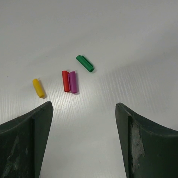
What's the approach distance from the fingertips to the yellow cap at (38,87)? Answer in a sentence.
Depth-wise, along the approach, the yellow cap at (38,87) lies in front of the fingers by 10.4 cm.
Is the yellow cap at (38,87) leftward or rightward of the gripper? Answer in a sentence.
In the photo, the yellow cap at (38,87) is found to the left of the gripper.
